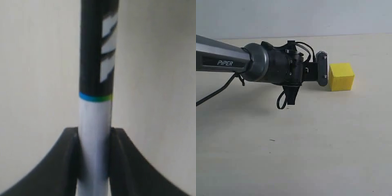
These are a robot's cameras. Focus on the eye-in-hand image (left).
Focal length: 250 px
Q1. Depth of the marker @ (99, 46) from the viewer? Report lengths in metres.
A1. around 0.083m

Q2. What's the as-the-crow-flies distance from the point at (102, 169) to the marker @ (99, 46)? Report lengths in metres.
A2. around 0.050m

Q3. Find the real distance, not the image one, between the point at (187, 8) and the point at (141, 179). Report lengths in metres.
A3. around 0.079m

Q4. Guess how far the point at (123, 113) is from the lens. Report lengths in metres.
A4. around 0.160m

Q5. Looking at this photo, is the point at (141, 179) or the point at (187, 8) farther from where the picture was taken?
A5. the point at (187, 8)

